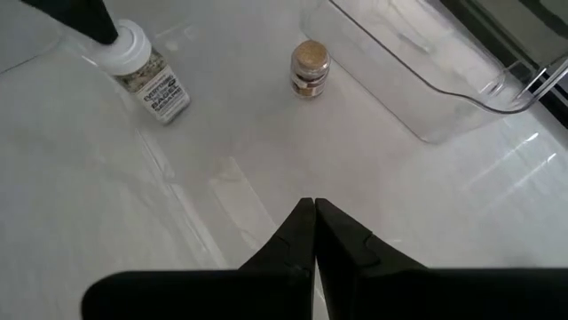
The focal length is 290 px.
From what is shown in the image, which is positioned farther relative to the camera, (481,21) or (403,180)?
(481,21)

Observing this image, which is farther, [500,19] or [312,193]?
[500,19]

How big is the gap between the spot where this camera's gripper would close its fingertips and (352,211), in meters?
0.20

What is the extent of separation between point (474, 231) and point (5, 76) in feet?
1.82

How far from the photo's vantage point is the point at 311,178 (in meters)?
0.31

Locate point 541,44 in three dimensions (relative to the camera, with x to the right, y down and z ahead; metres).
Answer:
(0.305, -0.142, 0.344)

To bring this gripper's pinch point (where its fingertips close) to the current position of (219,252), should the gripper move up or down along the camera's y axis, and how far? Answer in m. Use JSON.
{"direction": "down", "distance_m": 0.071}

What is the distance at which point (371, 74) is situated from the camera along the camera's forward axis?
1.129ft

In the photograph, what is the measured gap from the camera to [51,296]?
0.27 m

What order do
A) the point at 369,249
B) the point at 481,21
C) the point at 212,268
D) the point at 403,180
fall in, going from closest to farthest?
the point at 369,249 < the point at 212,268 < the point at 403,180 < the point at 481,21

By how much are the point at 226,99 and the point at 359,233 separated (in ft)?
0.94

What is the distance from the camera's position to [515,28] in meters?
0.35

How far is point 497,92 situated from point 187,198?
0.38m

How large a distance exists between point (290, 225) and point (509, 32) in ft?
1.36

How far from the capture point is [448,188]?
0.31m

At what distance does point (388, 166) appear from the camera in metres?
0.31

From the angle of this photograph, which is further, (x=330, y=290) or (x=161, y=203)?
(x=161, y=203)

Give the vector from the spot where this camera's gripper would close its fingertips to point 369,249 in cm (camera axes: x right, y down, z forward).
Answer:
(0.8, 0.2, -4.3)

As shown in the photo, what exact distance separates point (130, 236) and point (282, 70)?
24.6 cm

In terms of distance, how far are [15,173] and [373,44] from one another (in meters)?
0.43

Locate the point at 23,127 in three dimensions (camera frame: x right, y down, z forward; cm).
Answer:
(-29.8, -3.8, 31.9)

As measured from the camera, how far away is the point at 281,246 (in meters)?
0.07

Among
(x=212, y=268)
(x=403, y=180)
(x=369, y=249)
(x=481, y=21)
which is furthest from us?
(x=481, y=21)

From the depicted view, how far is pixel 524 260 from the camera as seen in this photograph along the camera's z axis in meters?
0.29

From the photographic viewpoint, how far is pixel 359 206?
0.30 m

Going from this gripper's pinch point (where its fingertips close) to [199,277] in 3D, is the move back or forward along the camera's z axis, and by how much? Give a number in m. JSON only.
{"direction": "back", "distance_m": 0.074}

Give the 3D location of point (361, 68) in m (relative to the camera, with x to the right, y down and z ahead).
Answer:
(0.087, -0.112, 0.346)
